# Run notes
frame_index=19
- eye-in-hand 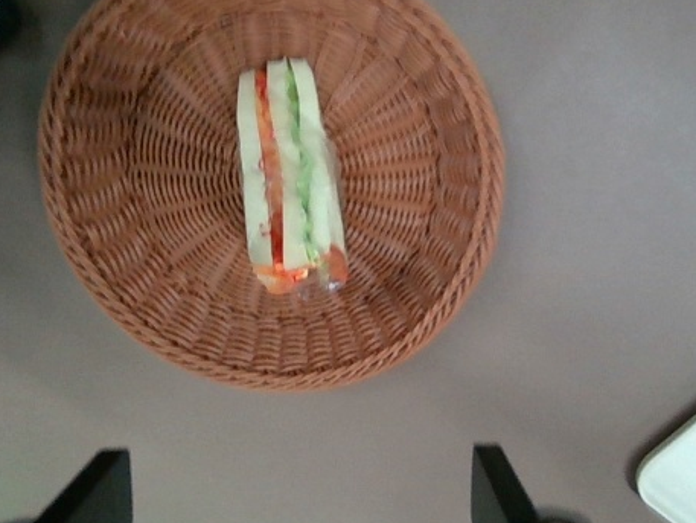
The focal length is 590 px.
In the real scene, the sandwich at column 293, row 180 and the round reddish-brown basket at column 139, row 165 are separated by 14.8 cm, point to point.
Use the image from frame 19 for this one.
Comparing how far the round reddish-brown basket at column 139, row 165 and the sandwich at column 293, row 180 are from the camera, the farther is the round reddish-brown basket.
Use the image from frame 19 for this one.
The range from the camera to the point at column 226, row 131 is 39.9 cm.
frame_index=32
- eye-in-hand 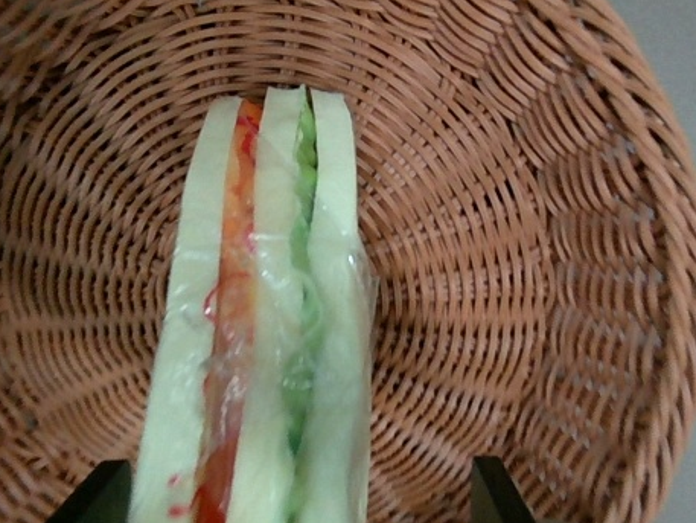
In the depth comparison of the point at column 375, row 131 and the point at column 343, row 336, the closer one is the point at column 343, row 336.
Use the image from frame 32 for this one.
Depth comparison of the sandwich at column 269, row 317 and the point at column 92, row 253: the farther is the point at column 92, row 253.
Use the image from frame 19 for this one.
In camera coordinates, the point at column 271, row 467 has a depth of 51.8 cm.
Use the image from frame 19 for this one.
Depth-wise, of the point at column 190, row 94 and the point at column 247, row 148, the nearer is the point at column 247, row 148.
